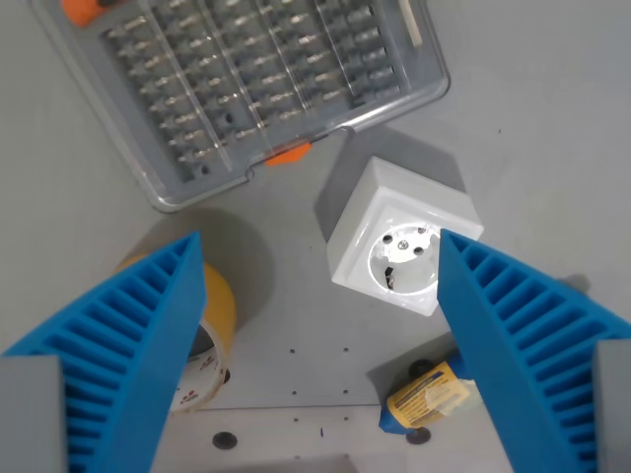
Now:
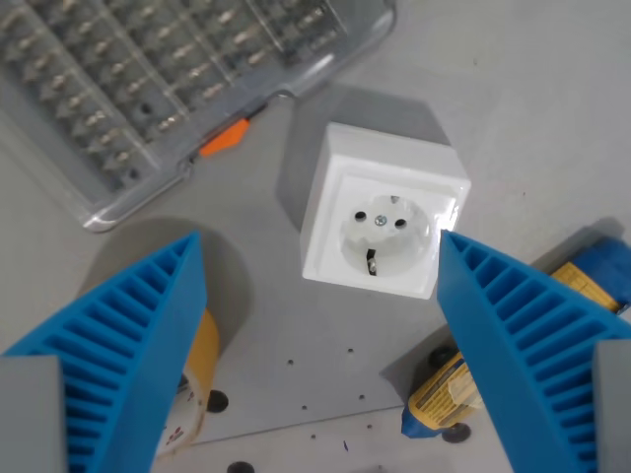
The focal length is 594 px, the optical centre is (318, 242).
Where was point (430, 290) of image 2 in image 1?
[433, 308]
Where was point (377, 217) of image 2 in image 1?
[400, 242]
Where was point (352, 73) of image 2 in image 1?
[401, 120]
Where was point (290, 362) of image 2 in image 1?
[292, 351]
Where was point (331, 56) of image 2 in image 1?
[390, 106]
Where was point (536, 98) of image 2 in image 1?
[543, 168]
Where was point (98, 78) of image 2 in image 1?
[195, 85]
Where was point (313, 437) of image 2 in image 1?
[295, 420]
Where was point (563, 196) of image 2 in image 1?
[547, 251]
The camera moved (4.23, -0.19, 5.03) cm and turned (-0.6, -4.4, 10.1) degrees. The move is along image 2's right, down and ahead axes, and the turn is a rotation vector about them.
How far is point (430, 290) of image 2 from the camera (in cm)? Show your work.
Match in image 1: (433, 308)
Lens distortion: small
Without the rotation = (433, 308) rotated by (0.6, 4.4, -10.1) degrees = (490, 277)
Disparity in x = 490 - 430 = 60 px
Pixels from centre = 490 - 318 = 172 px
Depth = (focal length * move right - pixels from centre * move ahead) / disparity = (594 * 4.23 - 172 * 5.03) / 60 = (2512.62 - 865.16) / 60 = 1647.46 / 60 = 27.5 cm
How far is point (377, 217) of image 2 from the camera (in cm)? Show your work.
Match in image 1: (400, 242)
Lens distortion: small
Without the rotation = (400, 242) rotated by (0.6, 4.4, -10.1) degrees = (445, 217)
Disparity in x = 445 - 377 = 68 px
Pixels from centre = 445 - 318 = 127 px
Depth = (focal length * move right - pixels from centre * move ahead) / disparity = (594 * 4.23 - 127 * 5.03) / 68 = (2512.62 - 638.81) / 68 = 1873.81 / 68 = 27.6 cm
